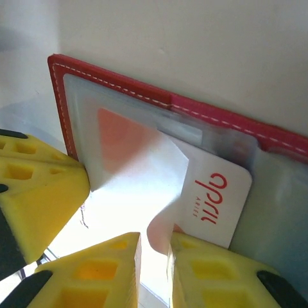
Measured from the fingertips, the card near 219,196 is 4 cm away.
